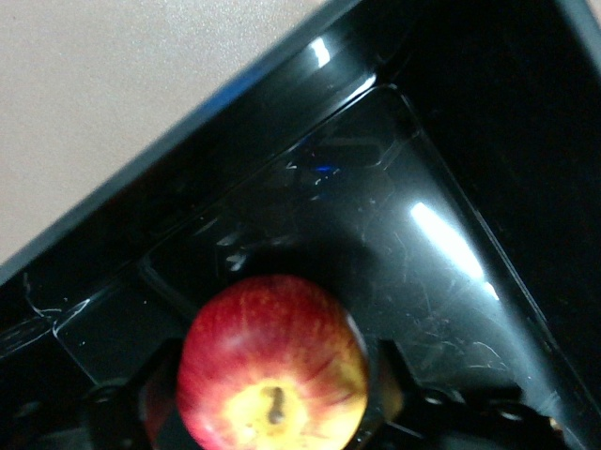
<question>Can you tell how far pixel (x=271, y=29) is from the camera? (in meters)</question>
<answer>0.161 metres</answer>
<question>Tell me how far into the scene pixel (x=556, y=38) sits, measured from the camera. (in meters)</question>
<answer>0.069 metres</answer>
<question>what depth is pixel (x=452, y=421) at
(in meters)</question>
<answer>0.099 metres</answer>
<question>Would you say pixel (x=232, y=97) is behind pixel (x=30, y=159), depth-wise, from the camera's view?</question>
<answer>nope</answer>
<question>In this picture, how far from the camera is pixel (x=534, y=310)? (in meters)</question>
<answer>0.177 metres</answer>
<question>Let me know the depth of pixel (x=232, y=405). (in meters)</question>
<answer>0.122 metres</answer>
<question>Measure how far pixel (x=534, y=310) and pixel (x=271, y=29) are from each other. (in meters)</question>
<answer>0.182 metres</answer>
<question>Pixel (x=556, y=38) to pixel (x=232, y=97), how far? (in meters)</question>
<answer>0.063 metres</answer>
